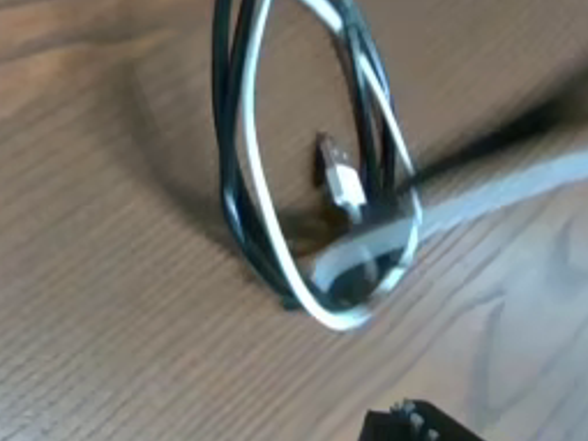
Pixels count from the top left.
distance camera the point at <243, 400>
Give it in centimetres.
About 26.6 cm.
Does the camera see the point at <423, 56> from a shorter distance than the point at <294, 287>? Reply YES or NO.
NO.
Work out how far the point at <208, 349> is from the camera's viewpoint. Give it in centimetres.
About 25.5 cm.
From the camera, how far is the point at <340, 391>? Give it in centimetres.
About 30.1 cm.
